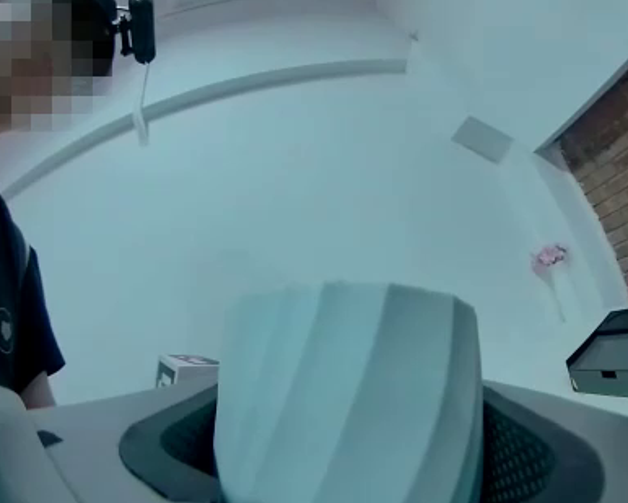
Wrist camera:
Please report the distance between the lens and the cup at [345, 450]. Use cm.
5.6 centimetres
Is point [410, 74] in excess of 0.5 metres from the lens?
Yep
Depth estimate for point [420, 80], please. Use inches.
35.9 inches
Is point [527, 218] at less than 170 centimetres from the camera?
Yep
